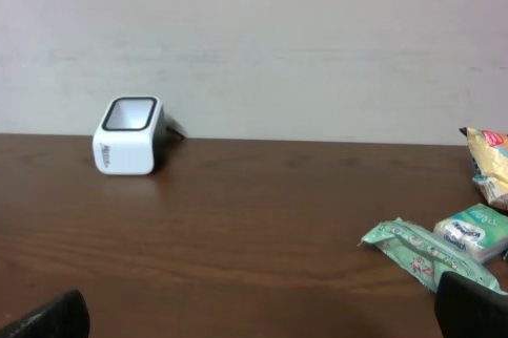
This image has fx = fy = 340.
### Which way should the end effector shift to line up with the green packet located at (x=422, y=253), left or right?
right

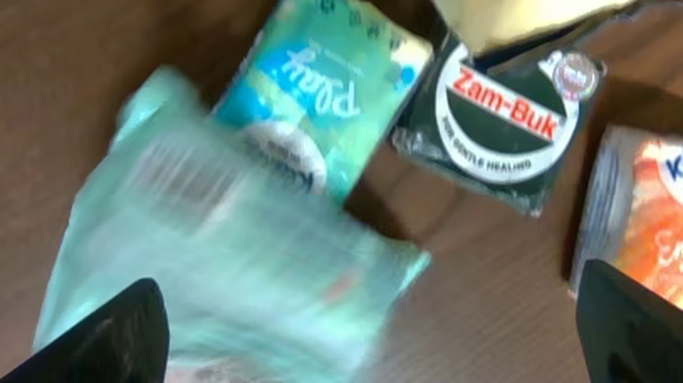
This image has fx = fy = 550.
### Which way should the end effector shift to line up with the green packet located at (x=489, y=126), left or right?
right

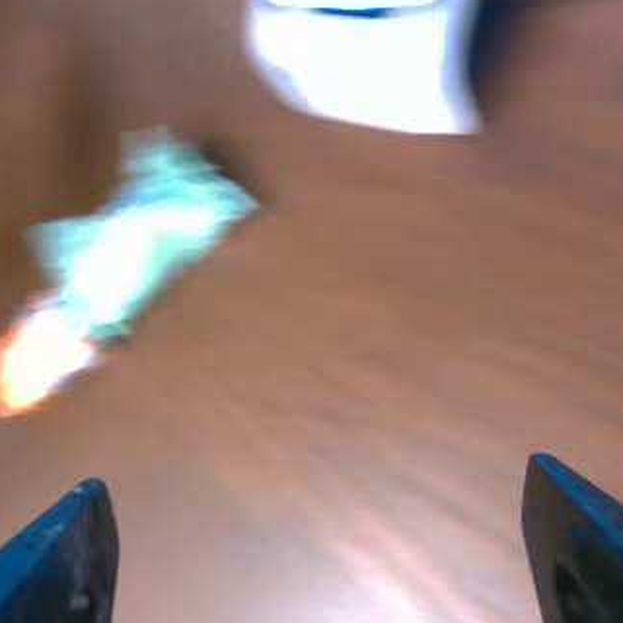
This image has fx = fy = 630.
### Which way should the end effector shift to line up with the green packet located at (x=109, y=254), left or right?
left

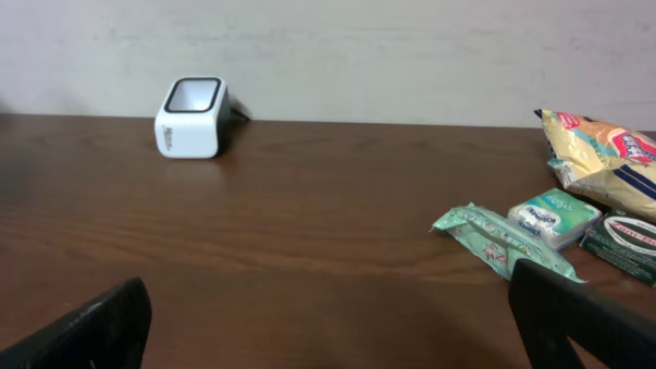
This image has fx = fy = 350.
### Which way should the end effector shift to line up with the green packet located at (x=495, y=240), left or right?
right

